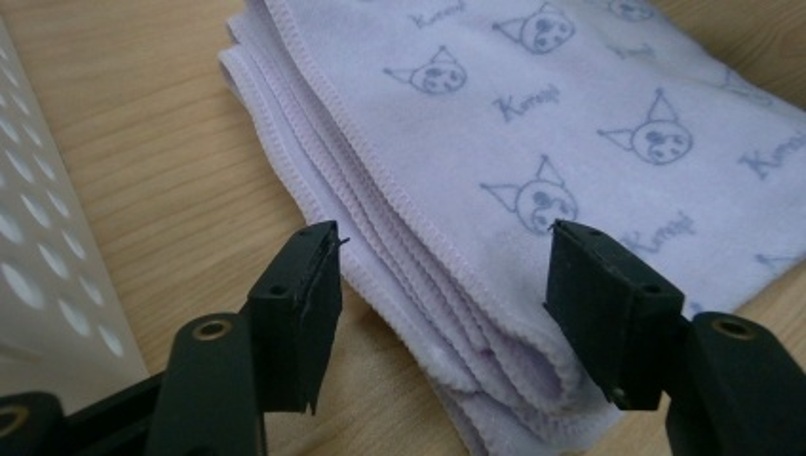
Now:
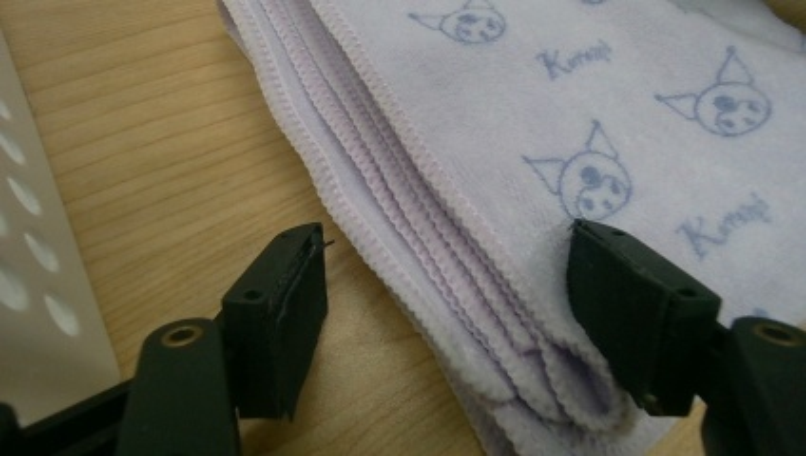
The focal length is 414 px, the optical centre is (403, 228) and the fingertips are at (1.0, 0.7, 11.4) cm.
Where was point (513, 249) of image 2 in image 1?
[471, 259]
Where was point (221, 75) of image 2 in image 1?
[225, 126]
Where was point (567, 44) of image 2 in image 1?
[520, 90]
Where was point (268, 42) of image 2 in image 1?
[266, 100]
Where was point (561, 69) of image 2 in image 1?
[515, 112]
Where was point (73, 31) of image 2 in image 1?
[96, 95]
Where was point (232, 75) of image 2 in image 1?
[235, 125]
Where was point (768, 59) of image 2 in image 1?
[691, 98]
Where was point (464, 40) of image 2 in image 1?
[430, 91]
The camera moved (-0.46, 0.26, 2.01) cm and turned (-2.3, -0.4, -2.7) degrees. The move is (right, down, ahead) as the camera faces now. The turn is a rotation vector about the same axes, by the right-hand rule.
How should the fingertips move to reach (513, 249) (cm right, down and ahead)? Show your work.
Match in image 1: (471, 259)
Lens distortion: small
Corrected for the turn = (471, 259) rotated by (2.3, 0.4, 2.7) degrees = (473, 246)
Parallax in x = 473 - 513 = -40 px
Pixels from centre = 473 - 403 = 70 px
Depth = (focal length * move right - pixels from centre * move ahead) / parallax = (414 * (-0.46) - 70 * 2.01) / (-40) = (-190.44 - 140.7) / (-40) = -331.14 / (-40) = 8.3 cm
Right of the camera = (x - centre x) * depth / focal length = (513 - 403) * 8.3 / 414 = 2.2 cm
Down from the camera = (y - centre y) * depth / focal length = (249 - 228) * 8.3 / 414 = 0.4 cm
Offset = (right, down, depth) - fingertips = (2.2, 0.4, 8.3) - (1.0, 0.7, 11.4) = (1.2, -0.3, -3.1) cm
Between the fingers? maybe
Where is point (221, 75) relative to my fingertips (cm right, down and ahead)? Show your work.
Match in image 1: (225, 126)
Lens distortion: small
Corrected for the turn = (225, 126) rotated by (2.3, 0.4, 2.7) degrees = (232, 100)
Parallax in y = 100 - 75 = 25 px
Pixels from centre = 100 - 228 = -128 px
Depth = (focal length * move down - pixels from centre * move ahead) / parallax = (414 * 0.26 - (-128) * 2.01) / 25 = (107.64 - (-257.28)) / 25 = 364.92 / 25 = 14.6 cm
Right of the camera = (x - centre x) * depth / focal length = (221 - 403) * 14.6 / 414 = -6.4 cm
Down from the camera = (y - centre y) * depth / focal length = (75 - 228) * 14.6 / 414 = -5.4 cm
Offset = (right, down, depth) - fingertips = (-6.4, -5.4, 14.6) - (1.0, 0.7, 11.4) = (-7.4, -6.1, 3.2) cm
Between the fingers? no
